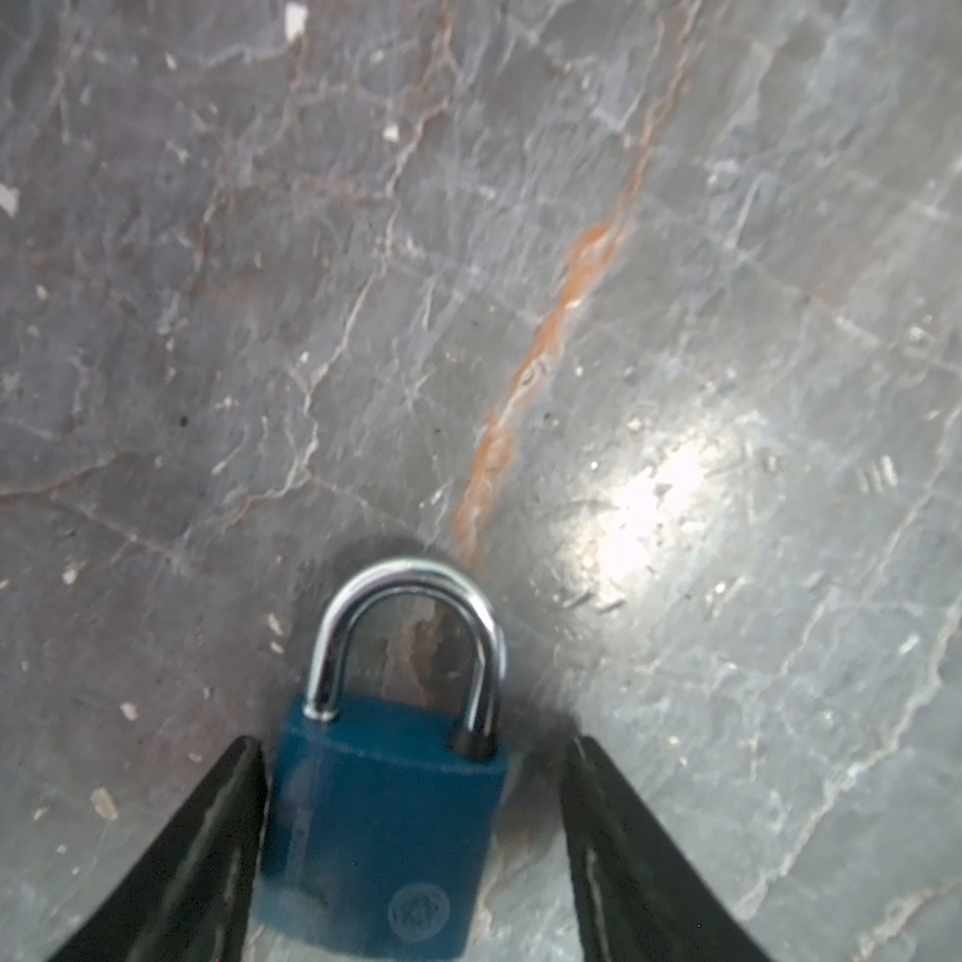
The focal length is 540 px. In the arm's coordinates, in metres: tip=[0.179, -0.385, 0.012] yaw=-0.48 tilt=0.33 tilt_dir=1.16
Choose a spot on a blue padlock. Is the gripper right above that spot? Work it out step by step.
Blue padlock: at (380, 831)
Where the gripper would land: (403, 774)
Error right in the picture ≈ -0.003 m
Error up in the picture ≈ 0.000 m
Picture right, in the arm's axes = (cos(yaw), sin(yaw)) = (cos(-0.48), sin(-0.48)) = (0.887, -0.462)
Picture up, in the arm's axes = (-sin(yaw), cos(yaw)) = (0.462, 0.887)
Move = error right × picture right + error up × picture up = -0.003 × (0.887, -0.462) + 0.000 × (0.462, 0.887) = (-0.003, 0.001) m
Goal = tip + move = (0.179, -0.385) + (-0.003, 0.001) = (0.176, -0.384) m
Length of the move = √((-0.003)² + 0.001²) = 0.003 m
Lined up (within 0.02 m)? 0.003 < 0.02, so yes
